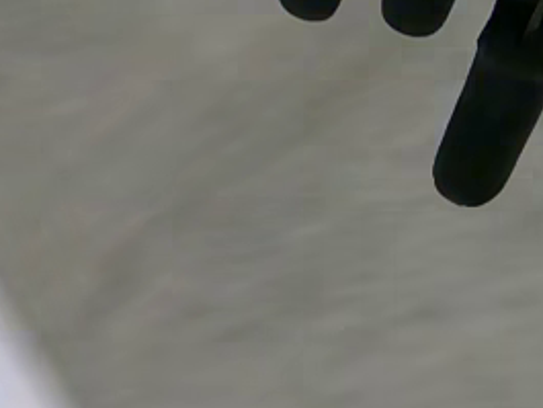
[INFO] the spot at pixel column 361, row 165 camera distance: 25.8 inches
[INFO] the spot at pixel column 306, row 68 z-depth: 26.9 inches
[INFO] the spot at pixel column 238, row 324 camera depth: 25.3 inches
